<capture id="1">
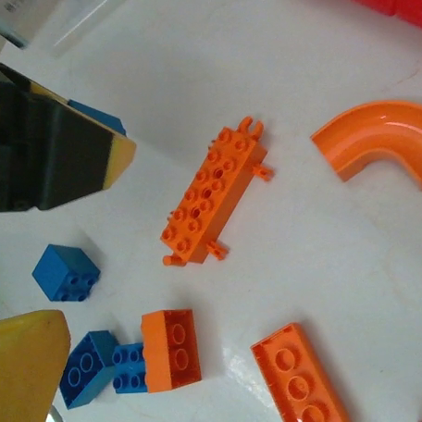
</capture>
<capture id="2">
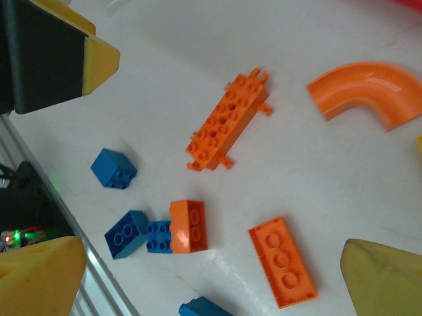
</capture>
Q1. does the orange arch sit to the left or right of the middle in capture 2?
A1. right

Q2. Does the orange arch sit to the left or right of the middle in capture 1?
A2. right

